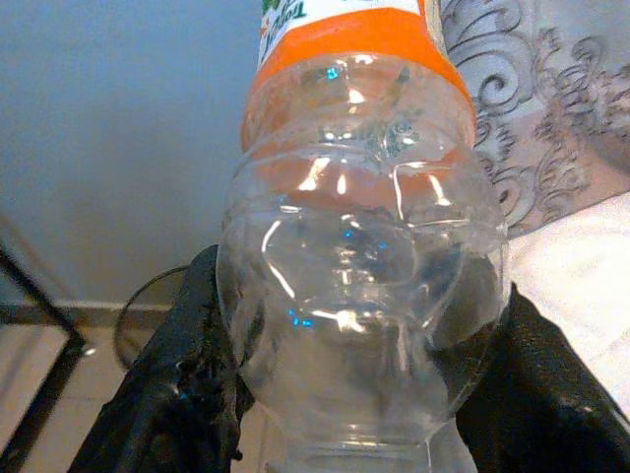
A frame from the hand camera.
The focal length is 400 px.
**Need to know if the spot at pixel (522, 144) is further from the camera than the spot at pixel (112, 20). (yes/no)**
no

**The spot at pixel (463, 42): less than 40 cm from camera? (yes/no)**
yes

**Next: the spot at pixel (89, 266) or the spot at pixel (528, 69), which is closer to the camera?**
spot at pixel (528, 69)

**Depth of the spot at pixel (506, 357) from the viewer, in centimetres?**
6.7

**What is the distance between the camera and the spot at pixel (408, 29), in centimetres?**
8.5

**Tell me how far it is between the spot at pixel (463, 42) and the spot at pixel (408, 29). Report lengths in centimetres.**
22.3

